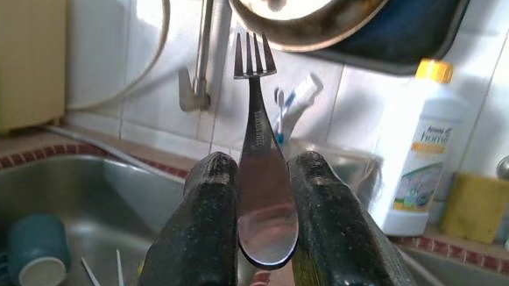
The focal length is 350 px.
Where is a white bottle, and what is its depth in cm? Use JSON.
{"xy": [424, 153], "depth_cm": 42.0}
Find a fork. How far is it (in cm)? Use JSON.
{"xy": [266, 210], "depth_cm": 9.3}
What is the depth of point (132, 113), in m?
0.651
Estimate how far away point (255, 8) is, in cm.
47.9
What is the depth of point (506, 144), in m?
0.470
